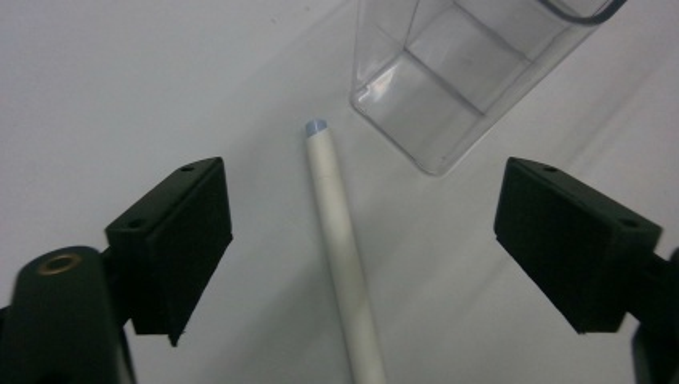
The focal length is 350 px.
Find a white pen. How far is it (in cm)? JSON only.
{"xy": [341, 247], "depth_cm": 14.5}
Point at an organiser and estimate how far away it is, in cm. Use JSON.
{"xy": [471, 72], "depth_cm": 18.1}
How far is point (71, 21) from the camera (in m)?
0.185
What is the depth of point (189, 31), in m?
0.185
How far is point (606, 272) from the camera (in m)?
0.067
